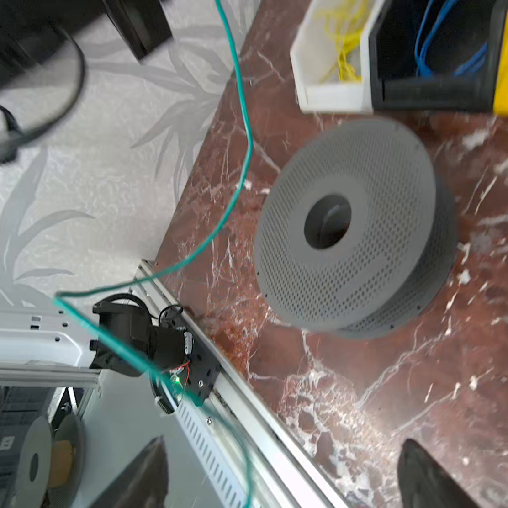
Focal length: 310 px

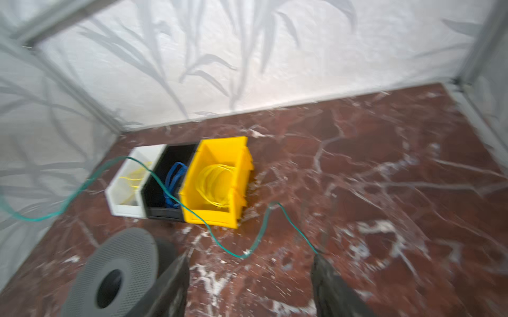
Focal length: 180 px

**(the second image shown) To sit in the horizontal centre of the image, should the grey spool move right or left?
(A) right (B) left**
A

